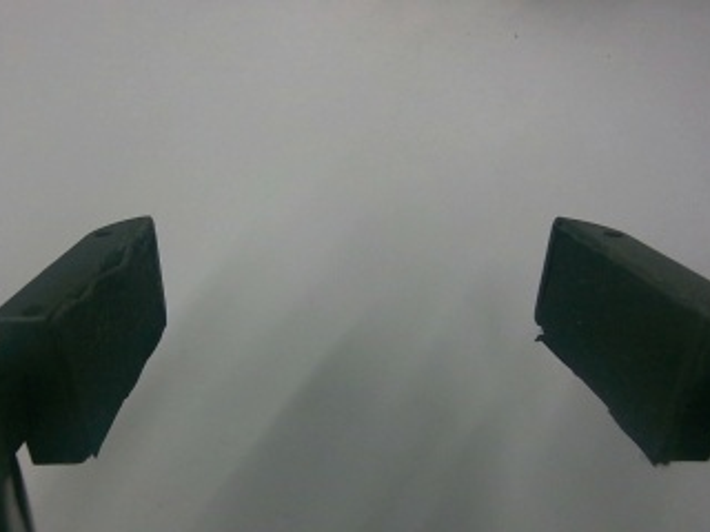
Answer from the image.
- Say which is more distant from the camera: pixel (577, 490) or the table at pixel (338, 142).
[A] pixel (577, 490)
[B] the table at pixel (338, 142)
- B
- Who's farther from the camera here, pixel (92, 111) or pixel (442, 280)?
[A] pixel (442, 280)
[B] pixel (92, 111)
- B
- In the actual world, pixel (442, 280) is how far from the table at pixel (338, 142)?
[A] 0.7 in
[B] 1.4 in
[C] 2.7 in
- C
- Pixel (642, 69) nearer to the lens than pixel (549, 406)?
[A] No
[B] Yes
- A
